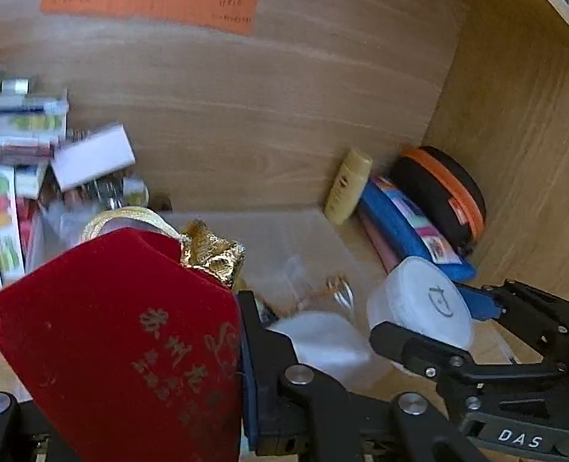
How far from the camera would you say the red velvet pouch at pixel (139, 363) is, in cm? Tell me briefly.
Close to 6.8 centimetres.
Find the distance between point (493, 264) and the camera. (Unit: cm) Tell me briefly.
Roughly 44.7 centimetres from the viewpoint.
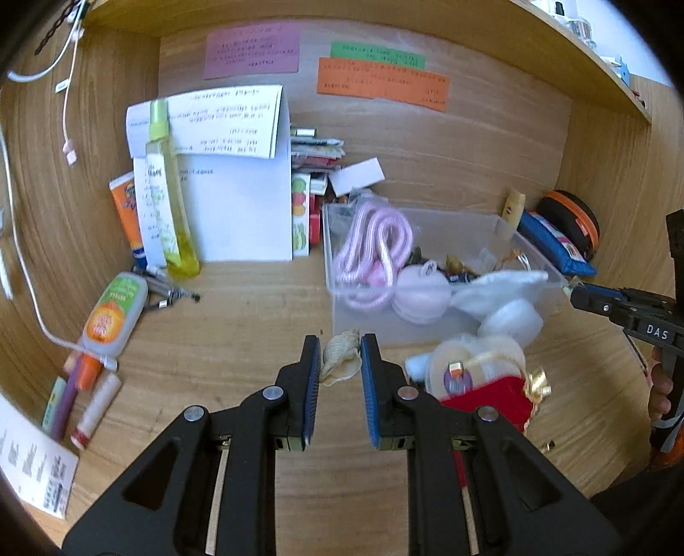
How far from the camera would you say the small cream seashell at pixel (341, 358) is, in cm? Tell me briefly.
Close to 11.7 centimetres.
Find the distance between point (513, 359) and the camera. (Unit: cm) Tell me briefly.
Roughly 14.0 centimetres from the viewpoint.
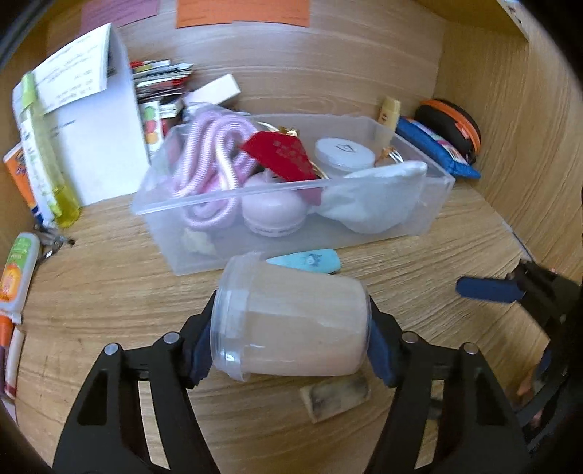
How far from the camera would you say the small beige eraser at pixel (335, 397) is, in cm? Tell me briefly.
Close to 10.3 centimetres.
Find the distance between point (261, 106) and the camera. (Unit: cm) Tell me briefly.
Roughly 32.8 centimetres from the viewpoint.
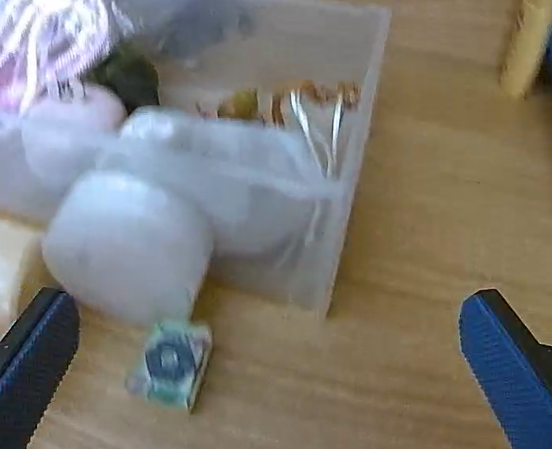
How far from the camera would you say point (489, 255) is, in cm? Tell me briefly.
Close to 23.8 centimetres.
Find the distance between point (245, 79) and the camera. (Unit: cm) Tell me briefly.
Roughly 31.5 centimetres from the viewpoint.
